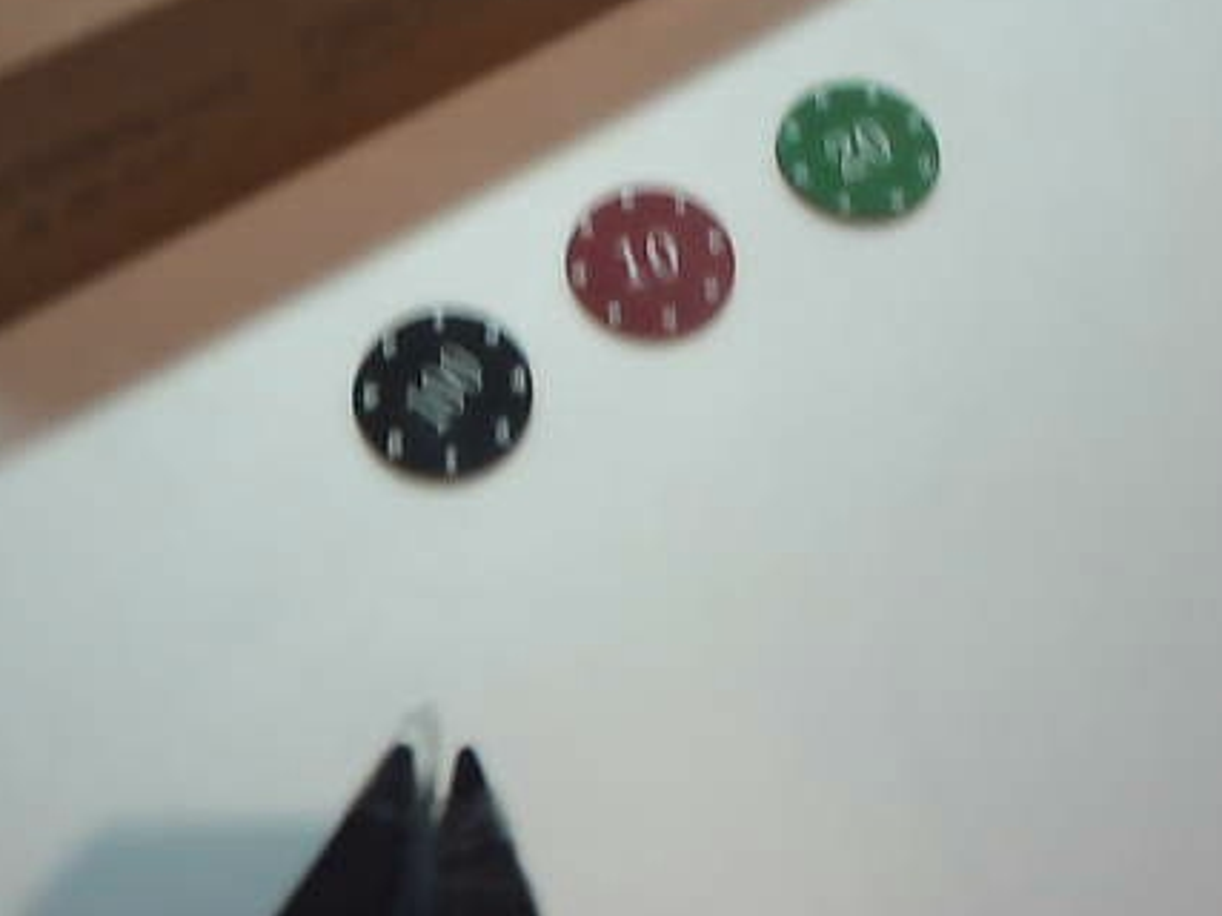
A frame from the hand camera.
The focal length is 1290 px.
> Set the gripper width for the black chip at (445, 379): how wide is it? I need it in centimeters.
3.8
